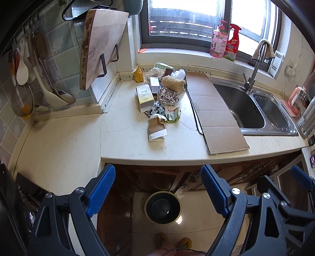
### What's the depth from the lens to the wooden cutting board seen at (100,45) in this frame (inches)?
Somewhere near 9.6 inches.

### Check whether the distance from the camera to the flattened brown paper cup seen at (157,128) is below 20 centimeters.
no

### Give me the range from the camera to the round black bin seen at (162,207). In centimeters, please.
Maybe 87.9 centimeters.

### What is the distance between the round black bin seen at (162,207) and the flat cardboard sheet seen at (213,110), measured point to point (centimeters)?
That's roughly 84.8 centimeters.

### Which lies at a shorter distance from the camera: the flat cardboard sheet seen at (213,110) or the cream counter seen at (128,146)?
It looks like the cream counter is nearer.

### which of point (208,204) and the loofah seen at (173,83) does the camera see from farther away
Point (208,204) is farther.

